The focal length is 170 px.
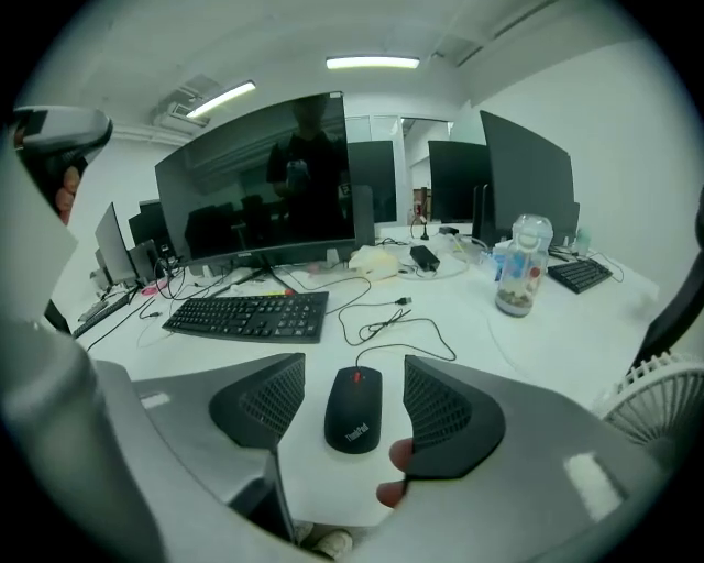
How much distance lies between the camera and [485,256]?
393 millimetres

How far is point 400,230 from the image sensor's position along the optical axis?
0.889m

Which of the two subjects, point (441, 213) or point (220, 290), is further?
point (441, 213)

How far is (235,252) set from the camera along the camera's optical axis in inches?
15.74

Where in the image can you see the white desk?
[549, 331]

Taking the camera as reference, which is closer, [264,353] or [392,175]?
[264,353]

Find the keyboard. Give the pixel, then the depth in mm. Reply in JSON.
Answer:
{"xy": [250, 315], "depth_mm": 290}

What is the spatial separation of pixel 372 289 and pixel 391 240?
0.416 meters

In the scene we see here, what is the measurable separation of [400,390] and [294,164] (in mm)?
450

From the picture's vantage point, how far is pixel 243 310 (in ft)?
0.990

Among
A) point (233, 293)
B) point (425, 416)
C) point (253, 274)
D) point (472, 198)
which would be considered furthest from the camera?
point (472, 198)

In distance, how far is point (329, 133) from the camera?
0.289 m

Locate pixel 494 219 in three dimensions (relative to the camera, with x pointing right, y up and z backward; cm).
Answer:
(39.1, 15.6, -36.6)

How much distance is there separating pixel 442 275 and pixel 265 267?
21.59 inches

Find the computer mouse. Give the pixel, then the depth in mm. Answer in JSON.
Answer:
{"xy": [355, 415], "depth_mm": 118}

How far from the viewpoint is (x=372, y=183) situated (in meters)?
0.663

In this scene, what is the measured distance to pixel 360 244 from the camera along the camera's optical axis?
529 millimetres

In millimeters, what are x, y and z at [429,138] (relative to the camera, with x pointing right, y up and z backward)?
(1355, 2461, -2305)

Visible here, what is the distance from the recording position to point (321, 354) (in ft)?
0.751

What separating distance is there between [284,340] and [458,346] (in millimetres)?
268
